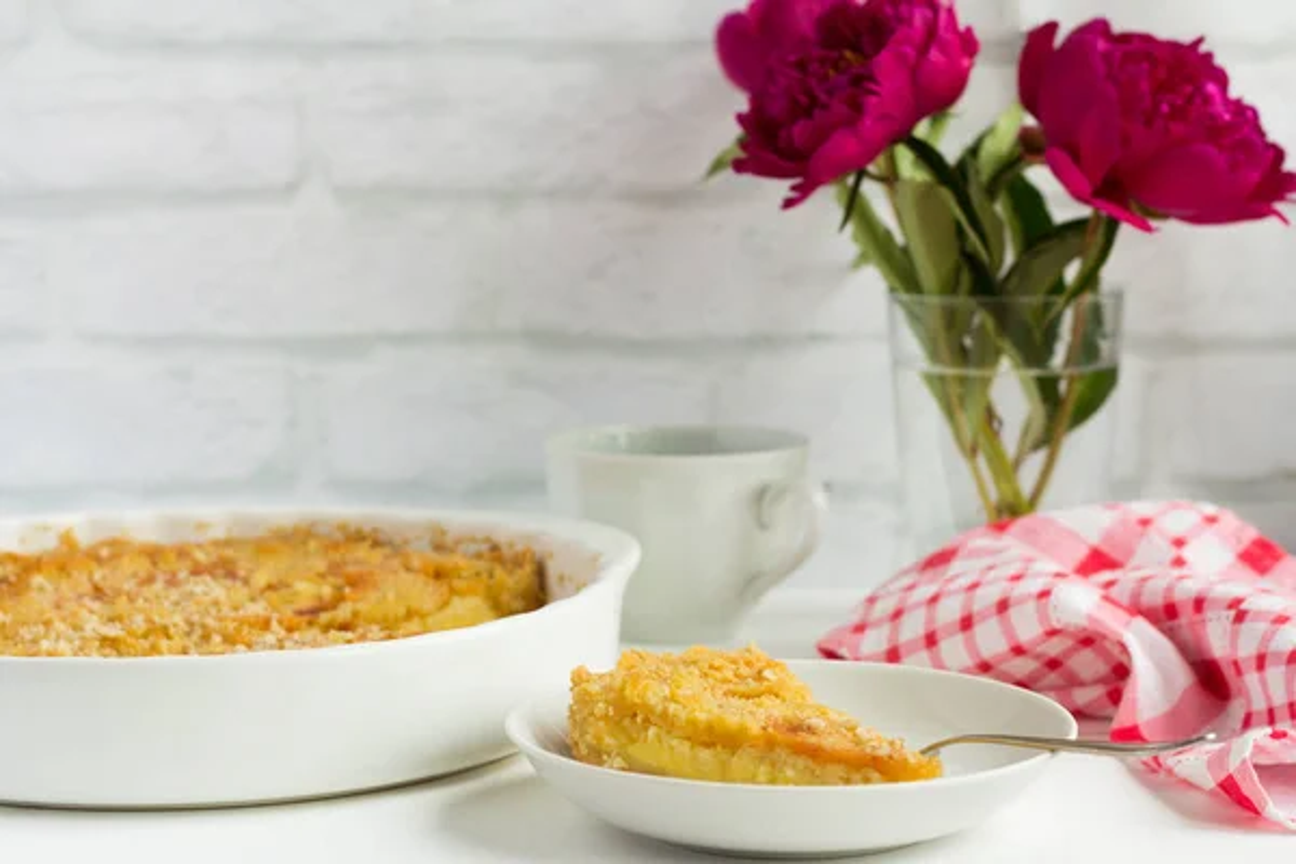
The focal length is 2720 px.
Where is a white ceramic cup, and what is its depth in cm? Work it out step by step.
Pixel: (694, 517)
Edges: (549, 465), (806, 558)
Apparent size = sqrt((806 - 549)^2 + (558 - 465)^2) = 273 px
Physical size ≈ 11.3 cm
Depth = focal length * physical size / apparent size = 2720 * 11.3 / 273 = 112.6 cm
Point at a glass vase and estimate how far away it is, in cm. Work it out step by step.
Pixel: (1001, 407)
Edges: (910, 538), (1083, 294)
Apparent size = sqrt((1083 - 910)^2 + (538 - 294)^2) = 299 px
Physical size ≈ 12.5 cm
Depth = focal length * physical size / apparent size = 2720 * 12.5 / 299 = 113.7 cm
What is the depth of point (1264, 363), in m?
1.27
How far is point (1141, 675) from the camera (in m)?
0.96
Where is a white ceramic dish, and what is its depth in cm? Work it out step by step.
Pixel: (821, 804)
Edges: (558, 791), (1072, 735)
Apparent size = sqrt((1072 - 558)^2 + (791 - 735)^2) = 517 px
Physical size ≈ 15.8 cm
Depth = focal length * physical size / apparent size = 2720 * 15.8 / 517 = 83.1 cm
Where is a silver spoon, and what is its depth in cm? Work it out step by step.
Pixel: (1072, 744)
Edges: (919, 750), (1215, 739)
Apparent size = sqrt((1215 - 919)^2 + (750 - 739)^2) = 296 px
Physical size ≈ 9.4 cm
Depth = focal length * physical size / apparent size = 2720 * 9.4 / 296 = 86.4 cm
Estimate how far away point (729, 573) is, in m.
1.13
